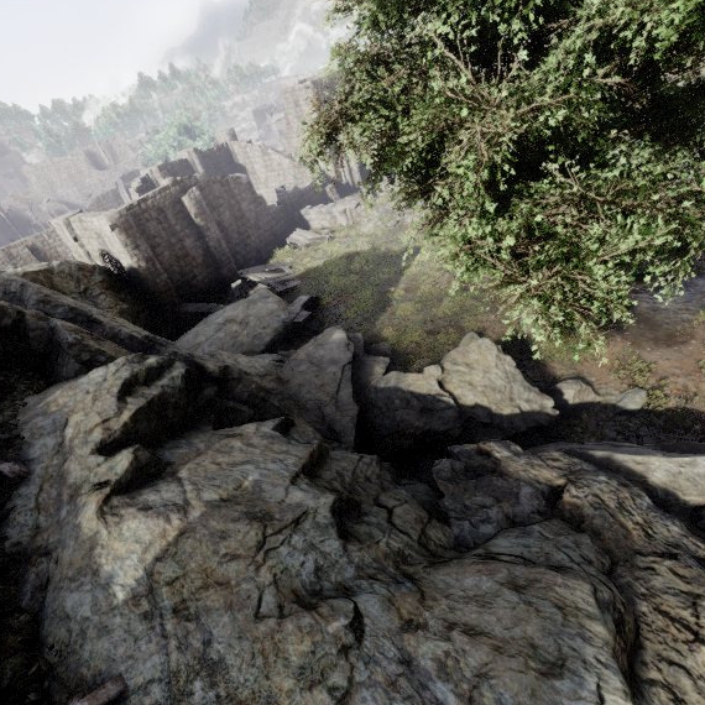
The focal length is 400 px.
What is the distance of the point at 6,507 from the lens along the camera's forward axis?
601 cm

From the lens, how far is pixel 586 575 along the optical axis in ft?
13.4

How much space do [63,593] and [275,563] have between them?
264 centimetres

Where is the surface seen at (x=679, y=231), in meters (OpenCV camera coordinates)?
(5.22, -1.92, 6.17)

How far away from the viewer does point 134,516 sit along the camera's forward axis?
529cm

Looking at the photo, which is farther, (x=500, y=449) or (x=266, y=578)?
(x=500, y=449)

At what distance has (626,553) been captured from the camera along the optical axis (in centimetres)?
485

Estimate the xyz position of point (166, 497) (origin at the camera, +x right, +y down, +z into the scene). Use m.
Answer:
(-2.59, 2.03, 5.59)

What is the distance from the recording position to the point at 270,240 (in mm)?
32028

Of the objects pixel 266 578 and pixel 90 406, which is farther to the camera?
pixel 90 406

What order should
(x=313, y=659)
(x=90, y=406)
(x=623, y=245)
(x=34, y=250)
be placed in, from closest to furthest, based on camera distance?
(x=313, y=659) → (x=623, y=245) → (x=90, y=406) → (x=34, y=250)

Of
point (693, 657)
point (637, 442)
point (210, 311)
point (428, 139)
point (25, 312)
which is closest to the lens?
point (693, 657)

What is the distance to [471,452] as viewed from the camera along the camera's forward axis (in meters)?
7.35

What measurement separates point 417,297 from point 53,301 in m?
14.1

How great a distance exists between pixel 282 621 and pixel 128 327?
12097mm

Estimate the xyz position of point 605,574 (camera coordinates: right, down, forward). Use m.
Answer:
(2.81, 2.46, 4.25)

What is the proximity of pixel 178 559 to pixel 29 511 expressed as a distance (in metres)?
3.09

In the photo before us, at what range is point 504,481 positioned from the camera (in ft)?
20.9

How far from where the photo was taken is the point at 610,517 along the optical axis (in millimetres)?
5354

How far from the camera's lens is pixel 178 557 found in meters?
4.59

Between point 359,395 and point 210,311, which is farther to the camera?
point 210,311

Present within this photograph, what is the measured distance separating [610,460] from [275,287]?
20855mm

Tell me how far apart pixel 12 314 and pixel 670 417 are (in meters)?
17.0
